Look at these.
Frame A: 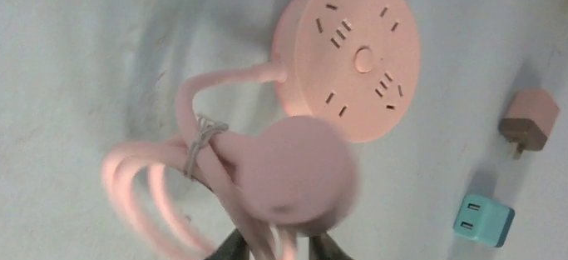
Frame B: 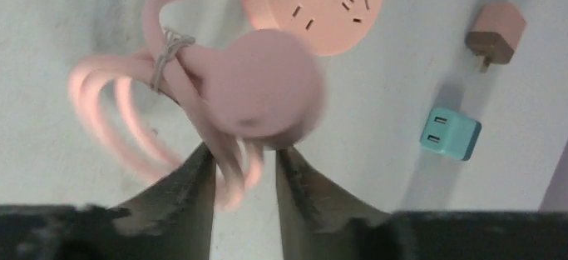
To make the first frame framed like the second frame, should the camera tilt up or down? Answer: Down.
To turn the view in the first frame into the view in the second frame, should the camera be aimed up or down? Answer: Down.
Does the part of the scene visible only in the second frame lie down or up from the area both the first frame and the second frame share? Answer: Down.
